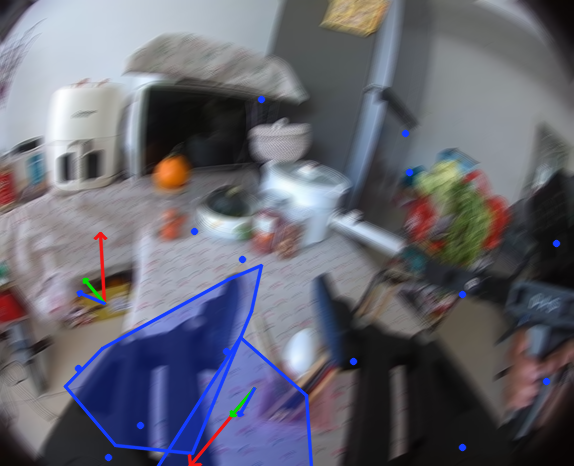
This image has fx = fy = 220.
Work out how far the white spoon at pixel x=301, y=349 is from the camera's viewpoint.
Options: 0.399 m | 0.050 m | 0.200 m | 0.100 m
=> 0.200 m
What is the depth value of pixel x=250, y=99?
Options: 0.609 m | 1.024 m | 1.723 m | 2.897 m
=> 0.609 m
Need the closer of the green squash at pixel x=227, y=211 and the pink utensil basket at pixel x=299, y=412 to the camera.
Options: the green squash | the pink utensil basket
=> the pink utensil basket
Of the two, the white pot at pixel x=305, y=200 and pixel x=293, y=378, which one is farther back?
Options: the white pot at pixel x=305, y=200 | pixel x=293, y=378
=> the white pot at pixel x=305, y=200
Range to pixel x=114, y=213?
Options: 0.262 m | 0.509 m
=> 0.509 m
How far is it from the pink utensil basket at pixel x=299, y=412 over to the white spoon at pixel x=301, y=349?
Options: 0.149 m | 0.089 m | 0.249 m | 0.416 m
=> 0.089 m
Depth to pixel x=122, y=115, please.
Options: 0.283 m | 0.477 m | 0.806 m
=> 0.477 m
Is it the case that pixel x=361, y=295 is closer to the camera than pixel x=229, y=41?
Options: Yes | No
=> Yes
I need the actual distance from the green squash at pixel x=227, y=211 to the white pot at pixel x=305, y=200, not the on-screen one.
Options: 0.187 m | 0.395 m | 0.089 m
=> 0.187 m
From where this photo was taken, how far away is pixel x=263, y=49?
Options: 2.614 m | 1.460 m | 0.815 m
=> 0.815 m
